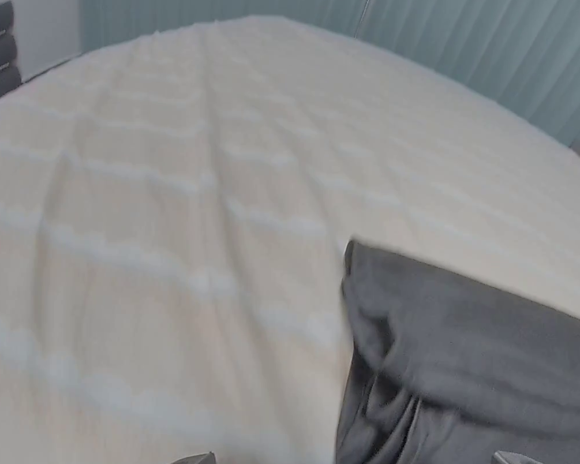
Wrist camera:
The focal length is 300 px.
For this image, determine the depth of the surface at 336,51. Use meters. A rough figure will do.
~0.77 m
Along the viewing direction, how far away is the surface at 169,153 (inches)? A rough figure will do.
~10 in
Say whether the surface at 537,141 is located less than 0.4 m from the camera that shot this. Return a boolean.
false
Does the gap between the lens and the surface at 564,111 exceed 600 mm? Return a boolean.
true
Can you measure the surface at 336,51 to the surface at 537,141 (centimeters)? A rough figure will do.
~69 cm
